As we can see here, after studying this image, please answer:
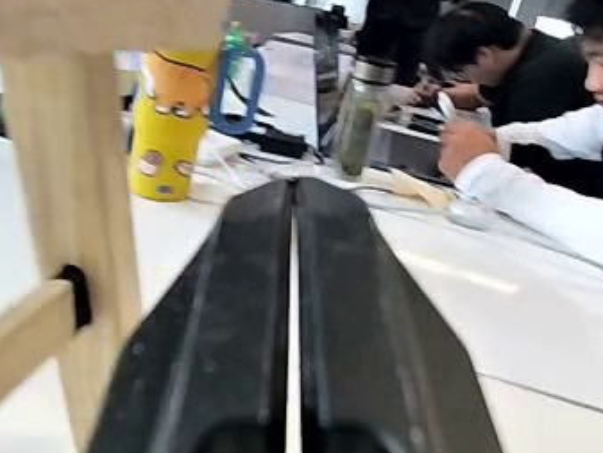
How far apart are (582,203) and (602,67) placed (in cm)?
26.4

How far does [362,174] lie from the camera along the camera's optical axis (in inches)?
33.77

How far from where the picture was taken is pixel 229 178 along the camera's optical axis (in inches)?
27.28

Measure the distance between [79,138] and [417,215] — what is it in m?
0.60

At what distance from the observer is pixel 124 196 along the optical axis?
0.686 feet

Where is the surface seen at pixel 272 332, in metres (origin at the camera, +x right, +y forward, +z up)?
(-0.003, 0.063, -0.012)

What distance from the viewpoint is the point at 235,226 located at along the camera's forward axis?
3.08 inches

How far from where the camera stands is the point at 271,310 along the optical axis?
0.07 m

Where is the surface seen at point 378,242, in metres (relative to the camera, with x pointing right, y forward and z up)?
(0.010, 0.074, -0.002)

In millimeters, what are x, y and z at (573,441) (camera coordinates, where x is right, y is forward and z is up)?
(174, 372, -136)

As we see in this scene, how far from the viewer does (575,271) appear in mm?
664

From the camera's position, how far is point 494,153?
34.19 inches

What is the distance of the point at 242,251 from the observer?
0.07m

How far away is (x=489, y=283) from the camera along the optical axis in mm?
576
